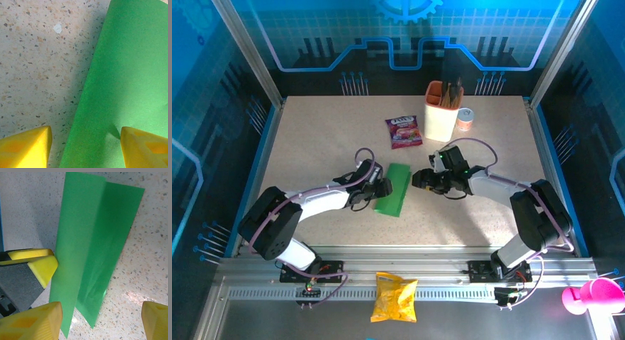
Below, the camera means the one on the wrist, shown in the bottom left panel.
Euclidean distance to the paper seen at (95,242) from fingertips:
10.4 centimetres
